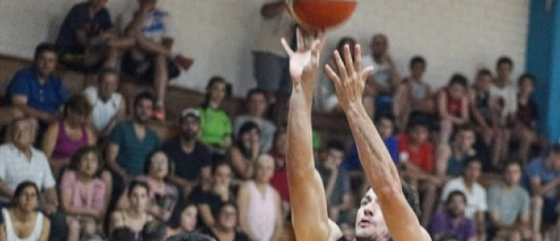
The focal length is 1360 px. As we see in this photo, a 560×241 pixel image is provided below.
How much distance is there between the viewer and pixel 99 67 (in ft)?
37.5

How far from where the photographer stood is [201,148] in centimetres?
1097

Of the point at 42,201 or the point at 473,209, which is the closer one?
the point at 42,201

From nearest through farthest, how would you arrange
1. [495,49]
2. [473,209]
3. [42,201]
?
[42,201] < [473,209] < [495,49]

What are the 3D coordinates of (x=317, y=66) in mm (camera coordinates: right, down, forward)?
(142, -206, 5225)

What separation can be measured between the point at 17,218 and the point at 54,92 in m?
1.66

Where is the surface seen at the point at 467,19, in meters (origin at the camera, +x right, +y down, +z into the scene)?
(1.98, -1.06, 14.26)

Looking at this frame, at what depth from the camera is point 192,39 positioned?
1271 centimetres

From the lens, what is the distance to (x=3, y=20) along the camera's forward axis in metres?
11.7

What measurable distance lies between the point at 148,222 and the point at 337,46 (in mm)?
3961

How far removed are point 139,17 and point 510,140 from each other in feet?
12.9

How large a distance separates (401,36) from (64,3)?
362 cm

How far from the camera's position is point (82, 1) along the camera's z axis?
12.0 metres

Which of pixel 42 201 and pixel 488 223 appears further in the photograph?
pixel 488 223

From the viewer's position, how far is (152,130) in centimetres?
1094

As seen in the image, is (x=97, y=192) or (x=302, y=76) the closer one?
(x=302, y=76)

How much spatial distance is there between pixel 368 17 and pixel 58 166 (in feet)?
14.5

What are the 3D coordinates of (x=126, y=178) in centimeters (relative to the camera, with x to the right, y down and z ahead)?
(-117, 44, 1039)

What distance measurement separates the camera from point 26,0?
11849mm

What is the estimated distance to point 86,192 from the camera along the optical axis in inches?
391

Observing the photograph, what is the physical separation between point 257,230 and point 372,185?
220 inches

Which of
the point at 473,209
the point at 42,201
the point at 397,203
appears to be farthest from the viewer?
the point at 473,209

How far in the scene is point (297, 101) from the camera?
5.24m
